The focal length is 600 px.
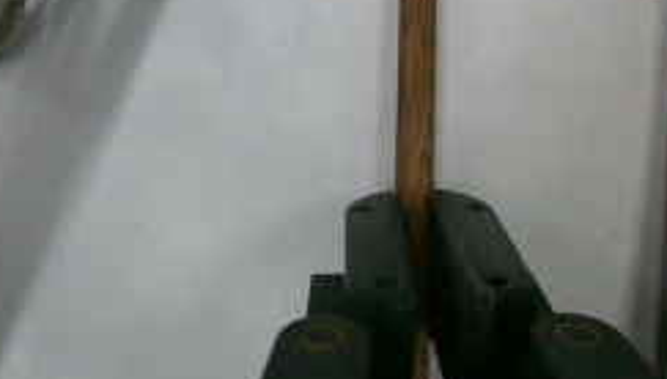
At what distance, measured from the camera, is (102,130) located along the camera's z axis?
0.114m

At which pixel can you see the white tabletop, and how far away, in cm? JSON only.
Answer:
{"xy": [196, 212], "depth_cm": 11.2}

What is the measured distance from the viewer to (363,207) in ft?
0.331

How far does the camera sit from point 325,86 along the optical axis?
0.110 meters

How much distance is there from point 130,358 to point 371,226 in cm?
5.8

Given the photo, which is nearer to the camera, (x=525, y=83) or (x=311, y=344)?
(x=311, y=344)

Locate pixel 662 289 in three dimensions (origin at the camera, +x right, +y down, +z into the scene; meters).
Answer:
(0.060, 0.018, 0.105)

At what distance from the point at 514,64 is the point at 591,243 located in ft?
0.116

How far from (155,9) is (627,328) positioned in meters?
0.105

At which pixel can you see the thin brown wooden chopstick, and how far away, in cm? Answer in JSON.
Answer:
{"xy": [415, 37], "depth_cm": 10.6}

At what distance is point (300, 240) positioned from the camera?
0.111 metres

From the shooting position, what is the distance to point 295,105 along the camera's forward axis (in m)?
0.110

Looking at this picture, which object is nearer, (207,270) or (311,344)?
(311,344)

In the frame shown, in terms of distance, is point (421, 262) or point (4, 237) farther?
point (4, 237)

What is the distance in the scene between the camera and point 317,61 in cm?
11.0

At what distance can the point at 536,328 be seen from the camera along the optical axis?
0.066 m

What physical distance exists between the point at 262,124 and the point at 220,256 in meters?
0.026

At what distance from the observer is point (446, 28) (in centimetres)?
10.8

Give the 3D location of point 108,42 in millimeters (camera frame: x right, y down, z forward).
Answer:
(-42, -27, 113)
